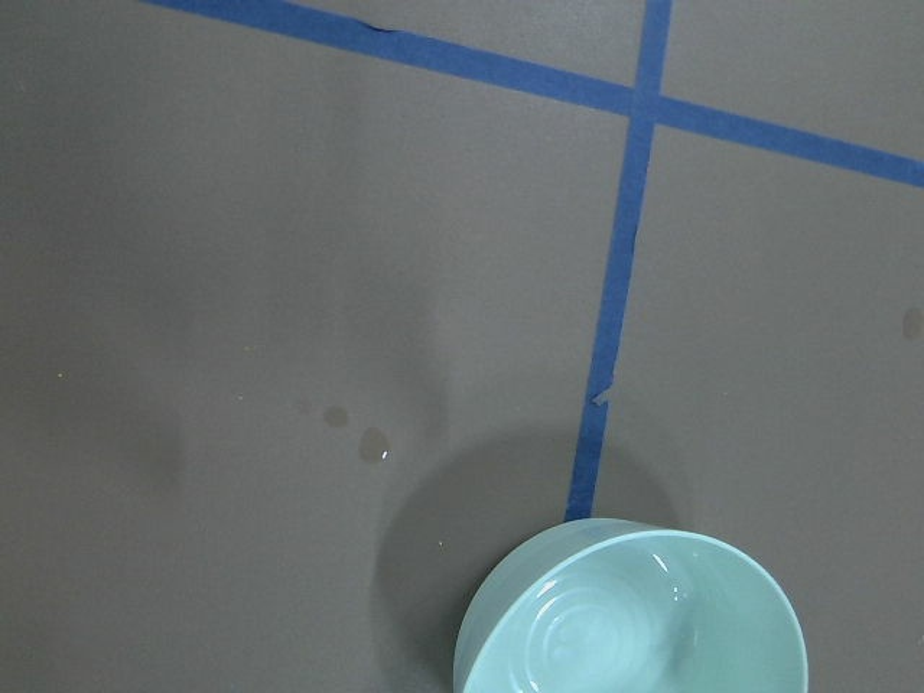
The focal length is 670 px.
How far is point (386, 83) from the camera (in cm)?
21.1
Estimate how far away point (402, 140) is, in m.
0.214
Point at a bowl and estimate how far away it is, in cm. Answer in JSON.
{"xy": [601, 605], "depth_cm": 24.2}
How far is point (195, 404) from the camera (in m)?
0.208
